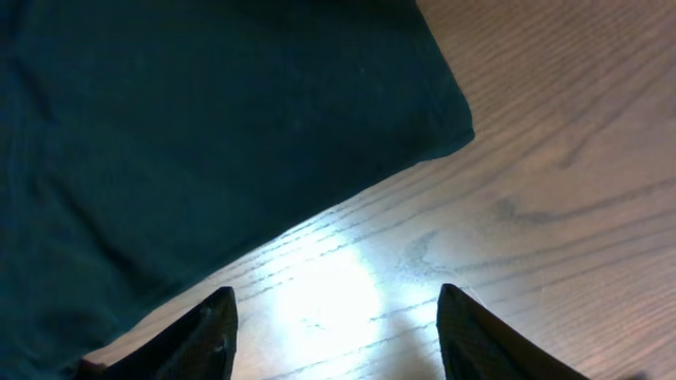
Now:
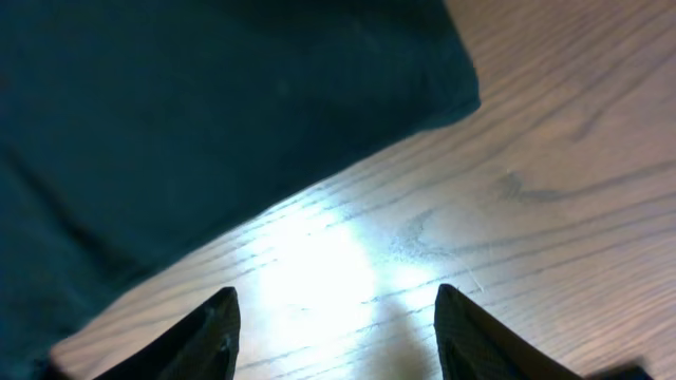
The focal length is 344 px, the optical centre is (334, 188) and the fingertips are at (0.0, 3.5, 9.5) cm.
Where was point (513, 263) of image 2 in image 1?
[513, 281]
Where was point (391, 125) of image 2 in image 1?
[395, 156]
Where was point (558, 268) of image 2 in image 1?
[555, 286]
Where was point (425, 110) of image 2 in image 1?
[424, 142]
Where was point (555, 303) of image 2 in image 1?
[554, 319]
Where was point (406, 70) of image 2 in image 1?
[406, 107]
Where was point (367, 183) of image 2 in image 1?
[373, 207]
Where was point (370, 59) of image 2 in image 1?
[374, 98]
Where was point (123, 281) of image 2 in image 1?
[151, 299]
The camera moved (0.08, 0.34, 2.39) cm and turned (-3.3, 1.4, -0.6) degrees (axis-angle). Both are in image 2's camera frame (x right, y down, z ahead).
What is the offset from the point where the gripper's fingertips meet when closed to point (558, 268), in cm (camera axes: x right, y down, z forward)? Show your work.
Match in image 1: (555, 286)
Lens distortion: small
Corrected for the turn = (555, 286) rotated by (3.3, -1.4, 0.6) degrees = (539, 266)
Disparity in x = 539 - 558 = -19 px
Pixels from centre = 539 - 334 = 205 px
Depth = (focal length * move right - pixels from centre * move ahead) / disparity = (344 * 0.08 - 205 * 2.39) / (-19) = (27.52 - 489.95) / (-19) = -462.43 / (-19) = 24.3 cm
Right of the camera ≈ 16.0 cm
Down from the camera ≈ 5.7 cm
Offset = (right, down, depth) - fingertips = (16.0, 5.7, 24.3) - (0.0, 3.5, 9.5) = (16.0, 2.2, 14.8) cm
Would closing now pinch that exact spot? no
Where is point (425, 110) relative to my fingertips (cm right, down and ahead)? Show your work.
Match in image 1: (424, 142)
Lens distortion: small
Corrected for the turn = (424, 142) rotated by (3.3, -1.4, 0.6) degrees = (416, 123)
Disparity in y = 123 - 110 = 13 px
Pixels from centre = 123 - 188 = -65 px
Depth = (focal length * move down - pixels from centre * move ahead) / disparity = (344 * 0.34 - (-65) * 2.39) / 13 = (116.96 - (-155.35)) / 13 = 272.31 / 13 = 20.9 cm
Right of the camera = (x - centre x) * depth / focal length = (425 - 334) * 20.9 / 344 = 5.5 cm
Down from the camera = (y - centre y) * depth / focal length = (110 - 188) * 20.9 / 344 = -4.7 cm
Offset = (right, down, depth) - fingertips = (5.5, -4.7, 20.9) - (0.0, 3.5, 9.5) = (5.5, -8.2, 11.4) cm
Would closing now pinch that exact spot? no
